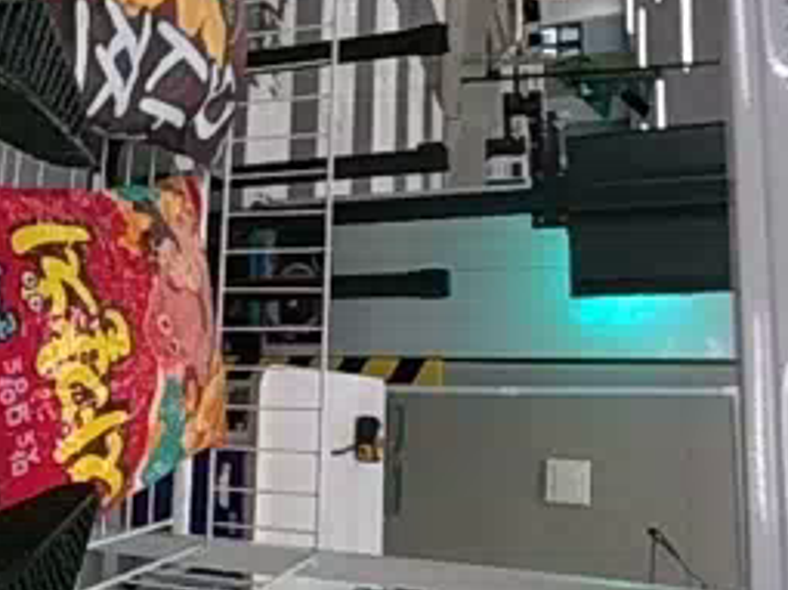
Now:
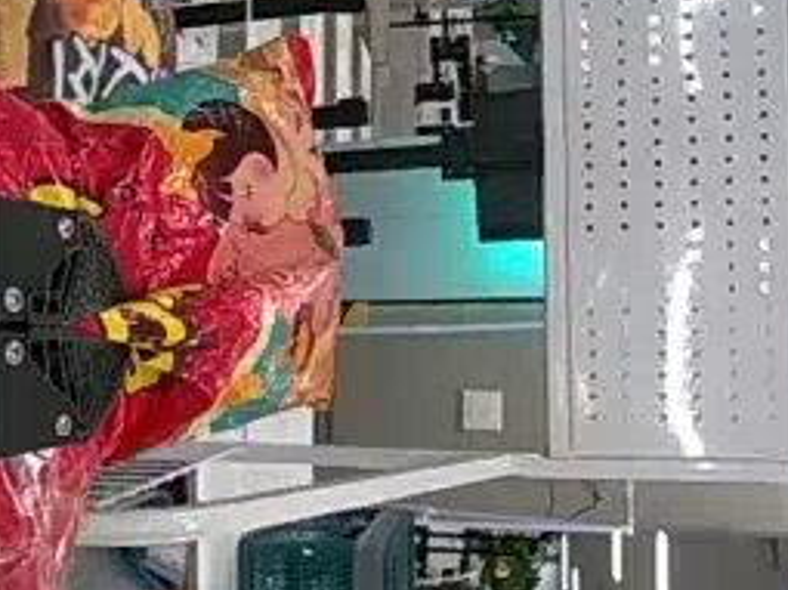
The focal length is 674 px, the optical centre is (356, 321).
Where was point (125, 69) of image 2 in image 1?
[177, 54]
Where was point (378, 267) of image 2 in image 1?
[455, 321]
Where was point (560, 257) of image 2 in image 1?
[762, 317]
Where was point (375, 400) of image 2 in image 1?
[448, 466]
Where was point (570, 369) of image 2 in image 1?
[780, 476]
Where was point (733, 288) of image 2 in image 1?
out of view
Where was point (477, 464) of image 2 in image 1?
out of view
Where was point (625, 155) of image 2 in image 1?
out of view
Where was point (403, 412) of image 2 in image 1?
[479, 481]
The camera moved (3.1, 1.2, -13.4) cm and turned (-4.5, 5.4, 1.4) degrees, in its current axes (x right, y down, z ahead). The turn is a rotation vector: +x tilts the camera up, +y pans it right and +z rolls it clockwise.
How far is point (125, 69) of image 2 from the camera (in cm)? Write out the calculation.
In image 1: (177, 54)
Lens distortion: small
Corrected for the turn = (177, 54) rotated by (4.5, -5.4, -1.4) degrees = (91, -13)
Shift in y = -13 − 69 = -82 px
Pixels from centre = -13 − 321 = -334 px
Depth = (focal length × move down − pixels from centre × move ahead) / shift = (674 × 1.2 − (-334) × (-13.4)) / (-82) = (808.8 − 4475.6) / (-82) = -3666.8 / (-82) = 44.7 cm
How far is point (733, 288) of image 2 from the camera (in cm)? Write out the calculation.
In image 1: out of view, so can't triangulate
Estimated depth ≈ 50.0 cm
